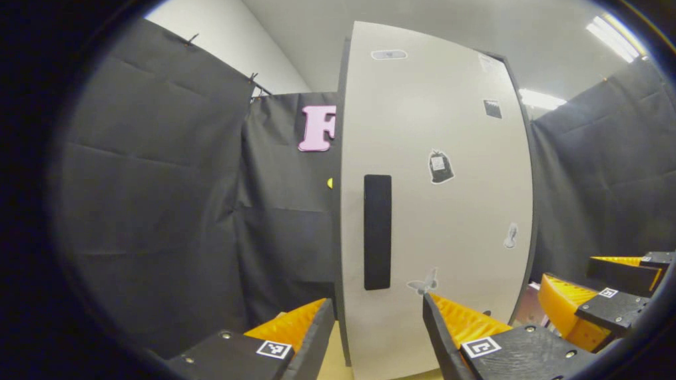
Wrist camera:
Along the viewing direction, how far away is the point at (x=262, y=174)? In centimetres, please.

105.9 centimetres.

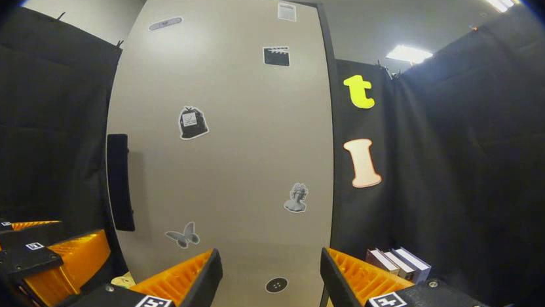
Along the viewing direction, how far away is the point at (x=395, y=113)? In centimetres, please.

111.2 centimetres.

